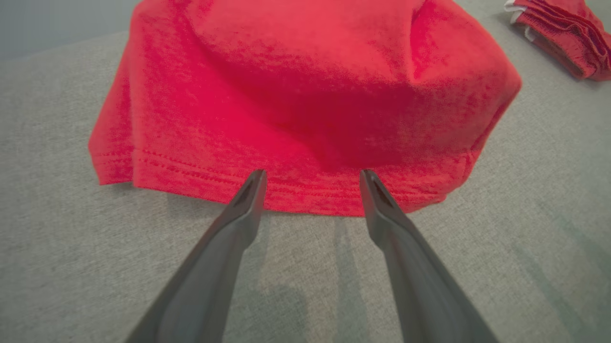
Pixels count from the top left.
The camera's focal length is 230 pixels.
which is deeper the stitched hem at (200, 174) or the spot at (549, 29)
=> spot at (549, 29)
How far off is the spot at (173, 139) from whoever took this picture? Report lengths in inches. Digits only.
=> 5.0
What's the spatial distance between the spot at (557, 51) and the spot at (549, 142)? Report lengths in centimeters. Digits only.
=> 15.9
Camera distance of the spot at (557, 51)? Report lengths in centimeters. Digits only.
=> 26.7
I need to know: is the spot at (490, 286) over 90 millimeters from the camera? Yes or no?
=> yes
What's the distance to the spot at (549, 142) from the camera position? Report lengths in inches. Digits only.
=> 8.1
